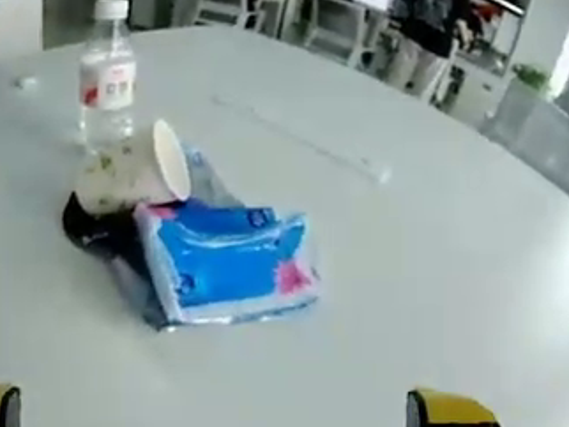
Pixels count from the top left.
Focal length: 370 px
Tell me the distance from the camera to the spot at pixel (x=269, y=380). approximately 23.8 cm
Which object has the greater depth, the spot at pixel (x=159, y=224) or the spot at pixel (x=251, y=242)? the spot at pixel (x=251, y=242)
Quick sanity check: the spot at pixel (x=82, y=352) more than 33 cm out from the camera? nope
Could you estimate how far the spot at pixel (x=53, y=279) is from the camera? approximately 24.2 cm
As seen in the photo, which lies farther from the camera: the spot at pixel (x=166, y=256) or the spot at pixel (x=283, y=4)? the spot at pixel (x=283, y=4)
